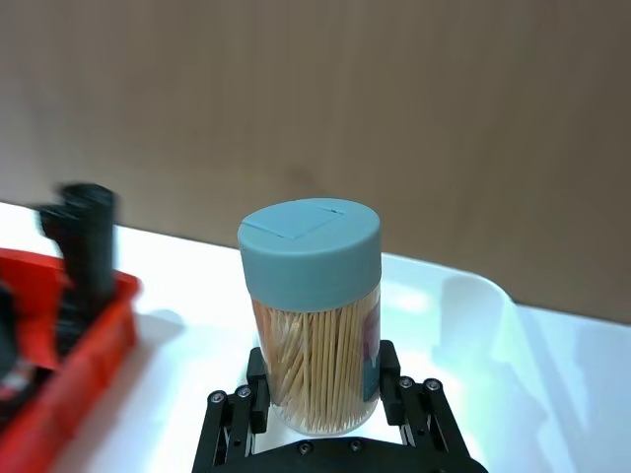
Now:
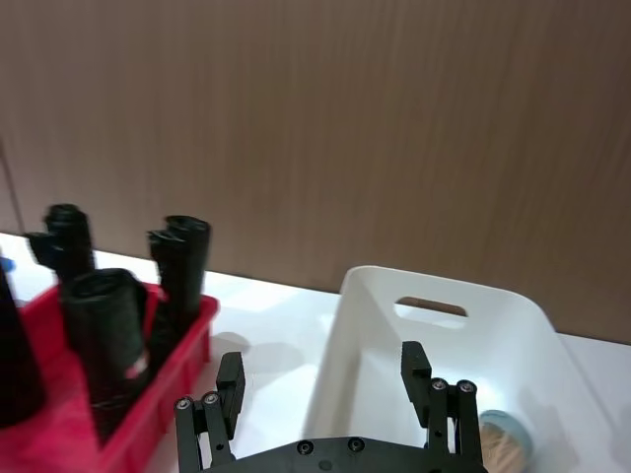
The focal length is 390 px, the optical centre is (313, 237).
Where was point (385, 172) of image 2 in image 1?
[344, 128]
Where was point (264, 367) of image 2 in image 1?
[199, 350]
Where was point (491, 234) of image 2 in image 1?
[461, 201]
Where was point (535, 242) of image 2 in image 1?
[509, 212]
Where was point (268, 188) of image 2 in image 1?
[209, 142]
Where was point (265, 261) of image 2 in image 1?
[211, 224]
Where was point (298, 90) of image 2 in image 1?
[237, 21]
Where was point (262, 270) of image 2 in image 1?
[209, 234]
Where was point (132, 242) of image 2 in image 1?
hidden
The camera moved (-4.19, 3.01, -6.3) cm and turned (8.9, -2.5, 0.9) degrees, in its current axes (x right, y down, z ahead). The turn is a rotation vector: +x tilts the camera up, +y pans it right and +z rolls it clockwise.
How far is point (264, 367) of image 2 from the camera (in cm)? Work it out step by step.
Match in image 1: (199, 350)
Lens distortion: small
With the camera's turn undone = (199, 350) rotated by (-8.9, 2.5, -0.9) degrees = (213, 419)
Parallax in y = 419 − 367 = 52 px
Pixels from centre = 419 − 237 = 182 px
Depth = (focal length × move down − pixels from centre × move ahead) ÷ parallax = (390 × 3.01 − 182 × (-6.3)) ÷ 52 = (1173.9 − (-1146.6)) ÷ 52 = 2320.5 ÷ 52 = 44.6 cm
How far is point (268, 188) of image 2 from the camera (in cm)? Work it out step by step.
Match in image 1: (209, 142)
Lens distortion: small
With the camera's turn undone = (209, 142) rotated by (-8.9, 2.5, -0.9) degrees = (228, 206)
Parallax in x = 228 − 268 = -40 px
Pixels from centre = 228 − 313 = -85 px
Depth = (focal length × move right − pixels from centre × move ahead) ÷ parallax = (390 × (-4.19) − (-85) × (-6.3)) ÷ (-40) = (-1634.1 − 535.5) ÷ (-40) = -2169.6 ÷ (-40) = 54.2 cm
